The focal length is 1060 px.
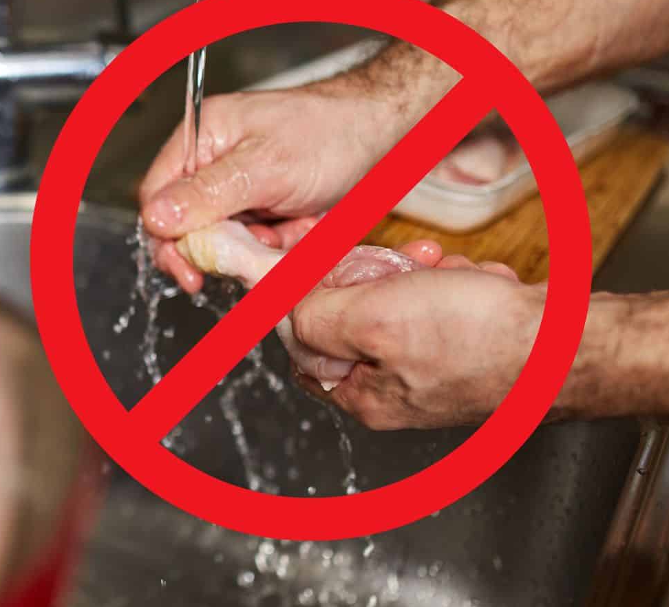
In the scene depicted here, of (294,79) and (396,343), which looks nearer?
(396,343)

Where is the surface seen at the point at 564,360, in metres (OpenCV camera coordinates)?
(0.10, 0.02, 0.46)

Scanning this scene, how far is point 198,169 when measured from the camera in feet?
2.11

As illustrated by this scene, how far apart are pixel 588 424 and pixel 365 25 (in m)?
0.28

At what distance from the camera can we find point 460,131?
1.61ft

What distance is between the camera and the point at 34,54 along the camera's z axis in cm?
79

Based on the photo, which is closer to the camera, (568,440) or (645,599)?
(645,599)

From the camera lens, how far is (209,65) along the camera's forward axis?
43.1 inches

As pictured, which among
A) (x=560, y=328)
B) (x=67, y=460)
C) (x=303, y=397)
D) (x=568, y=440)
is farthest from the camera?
(x=303, y=397)

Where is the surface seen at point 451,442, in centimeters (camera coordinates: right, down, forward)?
(8, 9, 71)

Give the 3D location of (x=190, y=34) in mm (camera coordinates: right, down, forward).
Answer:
(-69, -129, 508)

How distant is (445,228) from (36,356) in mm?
321

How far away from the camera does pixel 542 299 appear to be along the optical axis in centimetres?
50

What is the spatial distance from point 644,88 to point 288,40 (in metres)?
0.39

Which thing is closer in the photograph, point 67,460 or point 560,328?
point 560,328

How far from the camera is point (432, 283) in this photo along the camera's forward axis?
0.48 meters

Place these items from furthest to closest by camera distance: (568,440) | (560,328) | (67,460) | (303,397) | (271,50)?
(271,50), (303,397), (568,440), (67,460), (560,328)

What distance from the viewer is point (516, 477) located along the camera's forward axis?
679mm

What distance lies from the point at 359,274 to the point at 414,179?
0.07 metres

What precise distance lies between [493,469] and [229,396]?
0.36 metres

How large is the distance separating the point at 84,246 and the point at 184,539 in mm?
241

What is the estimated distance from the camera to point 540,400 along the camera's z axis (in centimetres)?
46

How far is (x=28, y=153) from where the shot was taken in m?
0.87
